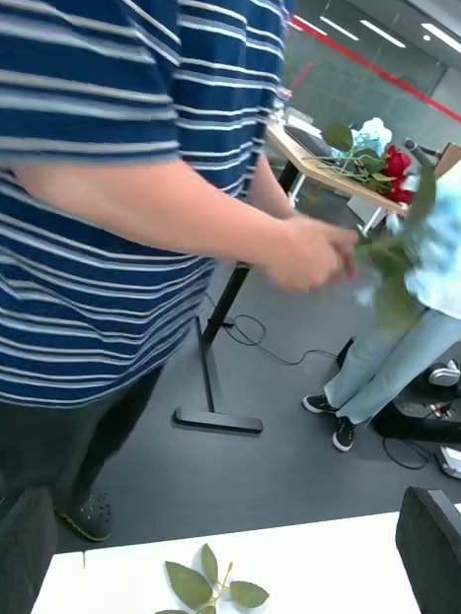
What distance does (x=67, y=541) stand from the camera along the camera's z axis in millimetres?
1058

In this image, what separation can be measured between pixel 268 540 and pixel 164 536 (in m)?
0.823

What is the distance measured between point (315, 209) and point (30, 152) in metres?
4.734

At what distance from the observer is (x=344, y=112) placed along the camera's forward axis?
377.1 cm

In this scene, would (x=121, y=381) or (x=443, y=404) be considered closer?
(x=121, y=381)

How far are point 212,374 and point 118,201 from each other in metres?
1.563

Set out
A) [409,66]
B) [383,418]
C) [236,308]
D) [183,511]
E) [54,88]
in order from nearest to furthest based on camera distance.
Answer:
[54,88], [183,511], [383,418], [236,308], [409,66]

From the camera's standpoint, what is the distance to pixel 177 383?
66.68 inches

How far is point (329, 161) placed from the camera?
3.962 feet

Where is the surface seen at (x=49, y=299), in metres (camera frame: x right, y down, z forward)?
(-0.177, -0.008, 0.376)

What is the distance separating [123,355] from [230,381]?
142.8cm

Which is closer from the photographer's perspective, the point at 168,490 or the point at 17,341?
the point at 17,341

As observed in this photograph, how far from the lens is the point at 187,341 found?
1.955 meters

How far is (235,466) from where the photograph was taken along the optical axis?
4.869 ft

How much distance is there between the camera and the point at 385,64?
3.584 m

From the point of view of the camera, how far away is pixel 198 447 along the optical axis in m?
1.485

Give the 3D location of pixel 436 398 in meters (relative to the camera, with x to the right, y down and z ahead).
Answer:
(1.144, 0.511, 2.138)
